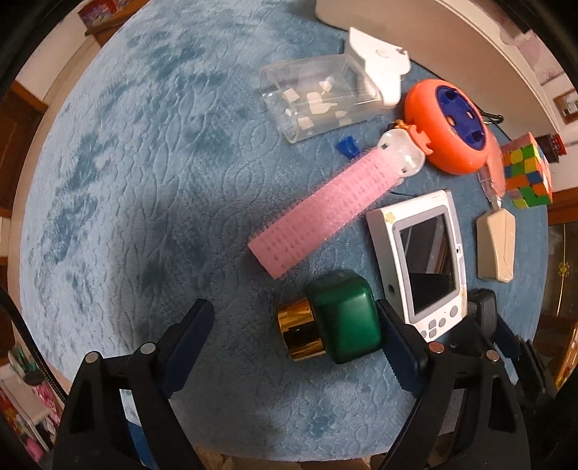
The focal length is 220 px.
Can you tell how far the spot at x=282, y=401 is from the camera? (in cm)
9.5 cm

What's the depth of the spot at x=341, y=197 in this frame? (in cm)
8.1 cm

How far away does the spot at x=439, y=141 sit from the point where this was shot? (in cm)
9.5 cm

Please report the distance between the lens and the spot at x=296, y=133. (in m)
0.103 m

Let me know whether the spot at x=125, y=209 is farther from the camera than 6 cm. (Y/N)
Y

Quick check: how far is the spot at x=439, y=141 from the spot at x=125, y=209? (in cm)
17.6 cm

